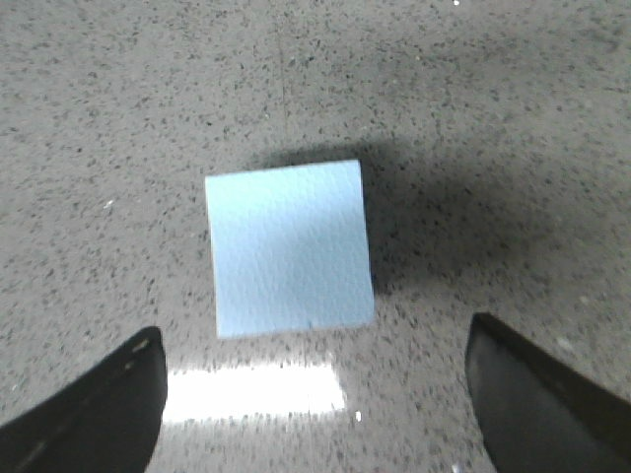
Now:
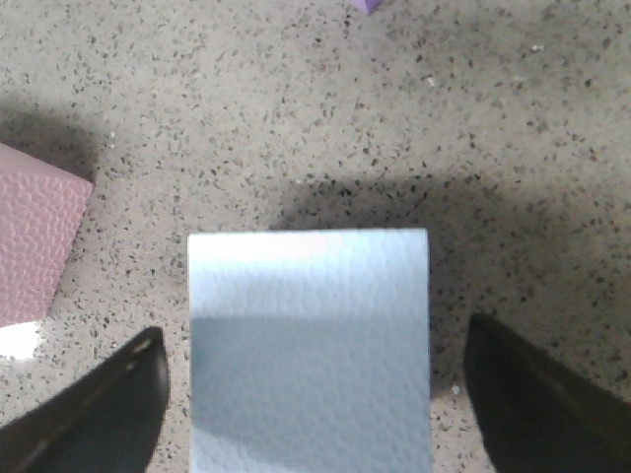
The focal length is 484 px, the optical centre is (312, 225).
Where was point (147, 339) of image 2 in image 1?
on the gripper
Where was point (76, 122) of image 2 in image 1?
out of view
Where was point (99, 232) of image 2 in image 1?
out of view
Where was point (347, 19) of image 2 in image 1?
out of view
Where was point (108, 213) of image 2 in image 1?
out of view
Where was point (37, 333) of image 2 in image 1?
out of view
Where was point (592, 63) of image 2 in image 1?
[17, 85]
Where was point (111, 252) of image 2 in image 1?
out of view
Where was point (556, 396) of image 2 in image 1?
on the gripper
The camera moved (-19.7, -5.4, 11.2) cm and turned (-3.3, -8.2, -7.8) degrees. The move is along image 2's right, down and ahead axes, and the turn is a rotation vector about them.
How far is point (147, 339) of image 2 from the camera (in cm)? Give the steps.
In image 1: it moves with the camera, so can't triangulate
Depth by eye ≈ 10.4 cm
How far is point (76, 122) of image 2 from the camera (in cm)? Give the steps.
In image 1: out of view, so can't triangulate
Depth by eye ≈ 19.9 cm
